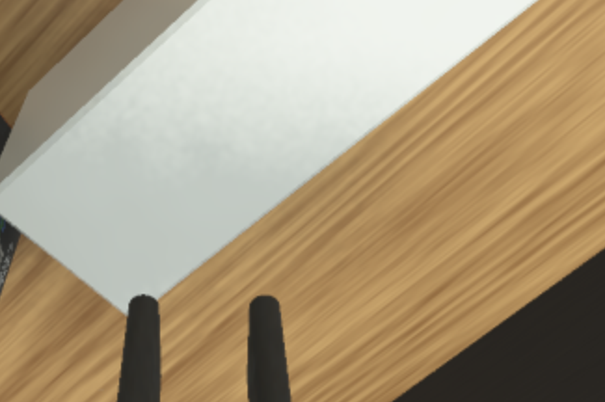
which way to nudge the arm for the block, left or right right
How deep is the block relative to the fingertips, in the gripper's pointing direction? 6.6 centimeters
vertical distance from gripper axis to the block (tool frame)? up 1.3 centimeters
